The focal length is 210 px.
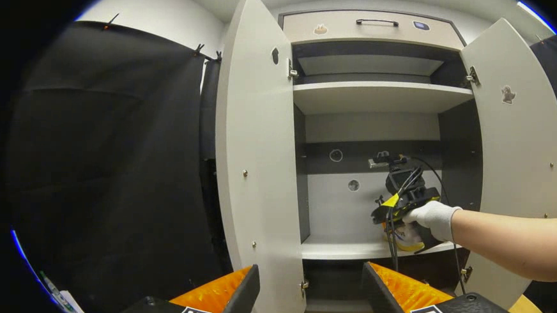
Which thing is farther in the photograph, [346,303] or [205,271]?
[205,271]

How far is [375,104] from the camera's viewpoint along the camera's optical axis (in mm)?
543

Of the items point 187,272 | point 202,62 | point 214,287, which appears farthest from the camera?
point 202,62

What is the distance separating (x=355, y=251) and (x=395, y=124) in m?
0.493

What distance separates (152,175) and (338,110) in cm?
79.6

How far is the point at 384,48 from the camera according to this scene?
0.434 meters

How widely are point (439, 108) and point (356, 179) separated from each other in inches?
15.85

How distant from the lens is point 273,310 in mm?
232

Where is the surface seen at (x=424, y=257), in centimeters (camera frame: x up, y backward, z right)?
(-38.6, -47.9, 48.5)

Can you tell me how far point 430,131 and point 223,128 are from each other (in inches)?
27.26

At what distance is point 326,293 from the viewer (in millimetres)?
482

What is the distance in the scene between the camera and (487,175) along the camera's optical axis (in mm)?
276

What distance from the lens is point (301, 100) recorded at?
21.04 inches

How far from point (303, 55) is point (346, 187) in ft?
1.656

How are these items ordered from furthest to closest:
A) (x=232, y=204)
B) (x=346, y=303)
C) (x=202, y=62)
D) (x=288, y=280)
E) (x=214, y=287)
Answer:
(x=202, y=62) > (x=346, y=303) > (x=288, y=280) > (x=232, y=204) > (x=214, y=287)

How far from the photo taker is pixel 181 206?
858 millimetres

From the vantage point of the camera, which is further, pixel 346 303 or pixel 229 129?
pixel 346 303

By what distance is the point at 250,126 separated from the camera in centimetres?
24.8

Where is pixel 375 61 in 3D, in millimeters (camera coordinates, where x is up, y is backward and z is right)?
(353, -525, 281)

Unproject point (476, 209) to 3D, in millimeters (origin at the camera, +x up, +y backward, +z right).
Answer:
(-135, -311, 485)

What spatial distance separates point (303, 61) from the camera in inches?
22.73

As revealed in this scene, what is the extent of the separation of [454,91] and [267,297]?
2.044ft

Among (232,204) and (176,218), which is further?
(176,218)
